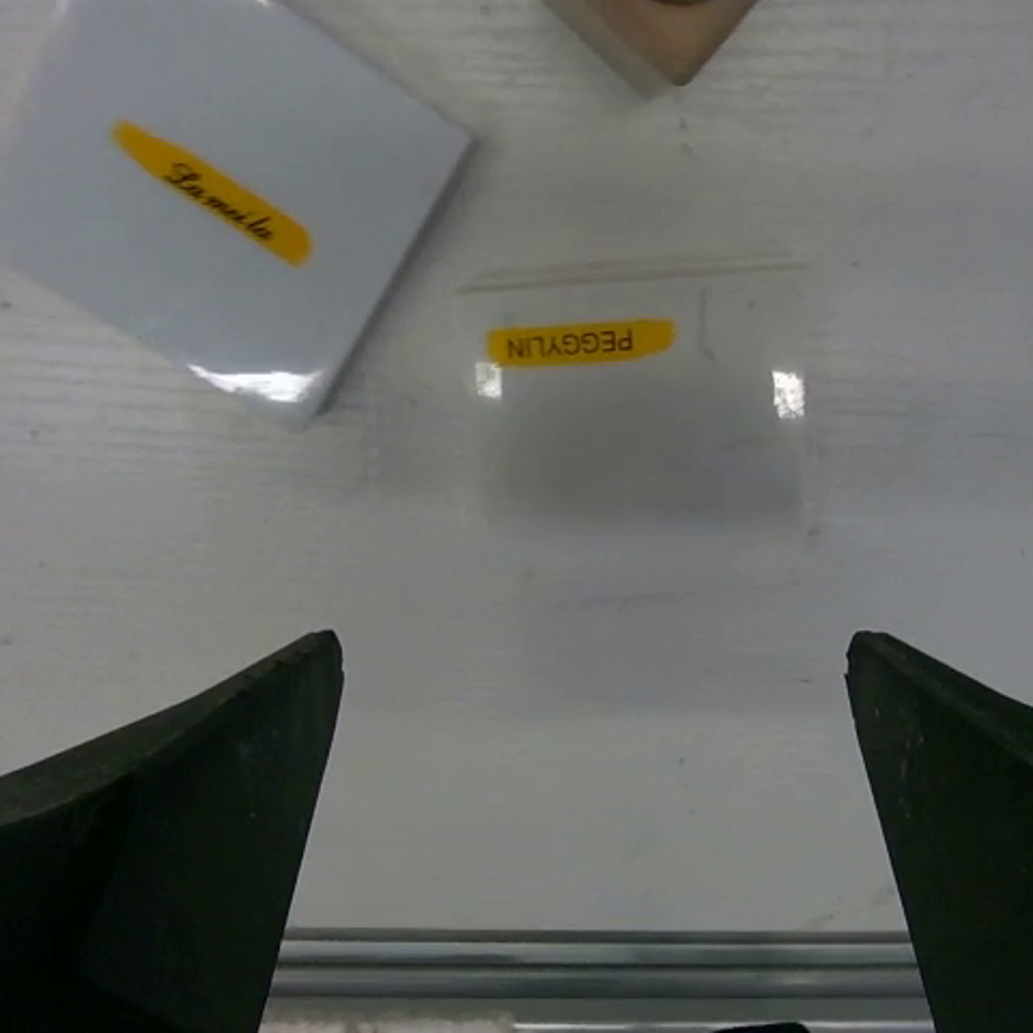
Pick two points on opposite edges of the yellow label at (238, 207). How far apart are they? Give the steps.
Actual size: about 4.5 cm
Opposite edges: (112, 126), (309, 253)
Apparent size = sqrt((309 - 112)^2 + (253 - 126)^2) = 234 px
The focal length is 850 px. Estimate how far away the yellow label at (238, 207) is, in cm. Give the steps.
Distance = focal length * actual size / apparent size = 850 * 4.5 / 234 = 16.3 cm
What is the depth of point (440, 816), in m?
0.254
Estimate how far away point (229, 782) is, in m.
0.105
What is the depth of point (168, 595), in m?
0.220
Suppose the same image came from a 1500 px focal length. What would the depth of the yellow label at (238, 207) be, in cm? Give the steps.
Distance = focal length * actual size / apparent size = 1500 * 4.5 / 234 = 28.8 cm
